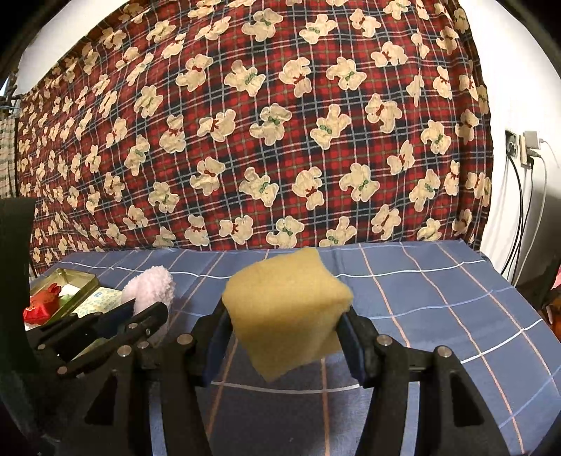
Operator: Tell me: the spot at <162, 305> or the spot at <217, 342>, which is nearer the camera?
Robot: spot at <217, 342>
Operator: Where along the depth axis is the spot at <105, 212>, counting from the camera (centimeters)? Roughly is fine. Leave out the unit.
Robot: 40
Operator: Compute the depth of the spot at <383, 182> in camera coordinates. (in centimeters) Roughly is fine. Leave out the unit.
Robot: 36
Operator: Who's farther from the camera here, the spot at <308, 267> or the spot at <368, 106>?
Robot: spot at <368, 106>
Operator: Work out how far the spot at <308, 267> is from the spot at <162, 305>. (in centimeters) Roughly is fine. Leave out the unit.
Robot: 12
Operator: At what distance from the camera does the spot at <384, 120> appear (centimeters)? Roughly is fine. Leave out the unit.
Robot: 31
